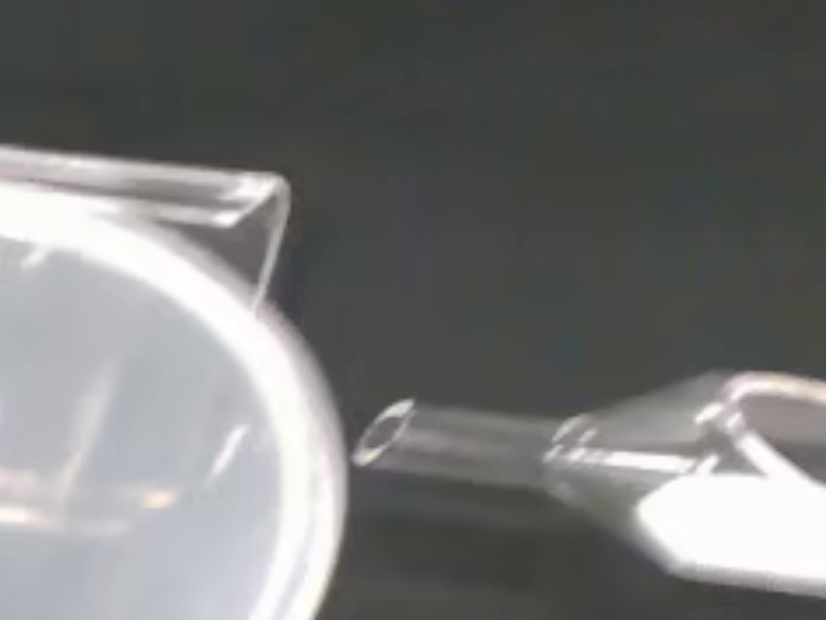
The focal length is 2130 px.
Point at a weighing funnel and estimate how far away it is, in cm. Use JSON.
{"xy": [768, 502], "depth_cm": 37.5}
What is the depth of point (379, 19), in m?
0.498
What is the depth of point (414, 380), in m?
0.417
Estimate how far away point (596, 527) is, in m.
0.391
